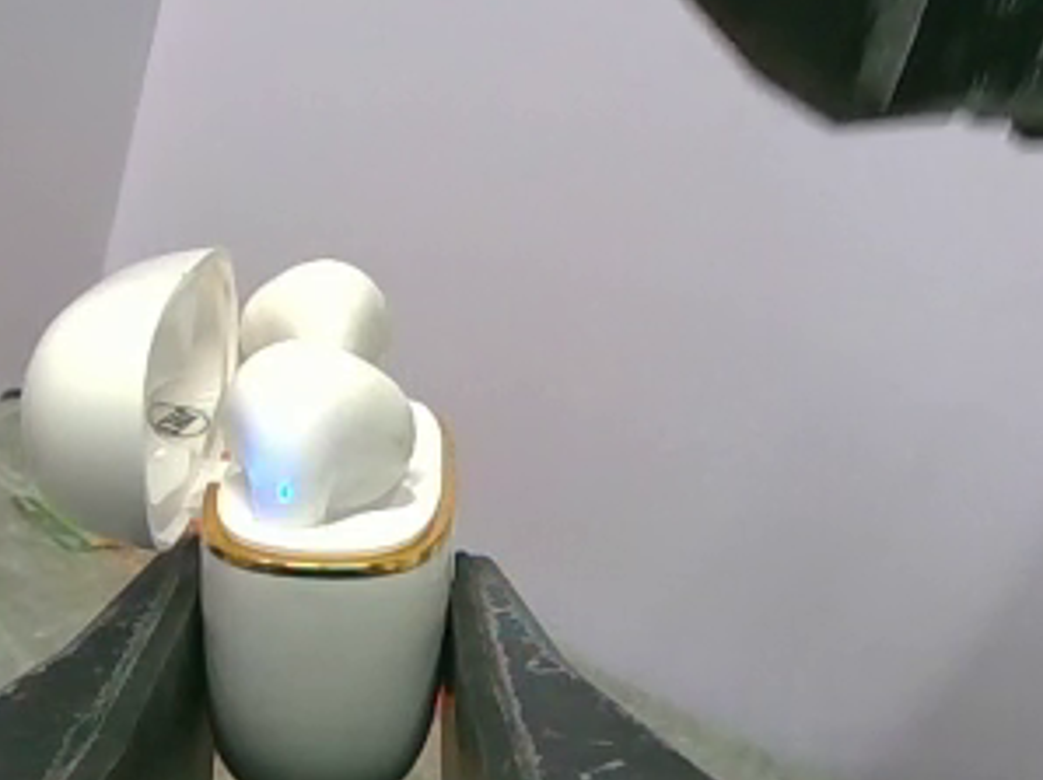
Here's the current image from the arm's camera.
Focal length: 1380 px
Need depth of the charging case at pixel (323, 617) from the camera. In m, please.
Close to 0.115 m.
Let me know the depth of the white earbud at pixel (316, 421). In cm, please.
I'd estimate 11.8 cm.
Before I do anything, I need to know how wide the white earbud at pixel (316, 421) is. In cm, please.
Probably around 1.7 cm.
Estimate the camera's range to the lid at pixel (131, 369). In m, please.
Roughly 0.127 m from the viewpoint.
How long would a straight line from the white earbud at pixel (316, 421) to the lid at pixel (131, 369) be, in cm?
Somewhere around 2.0 cm.
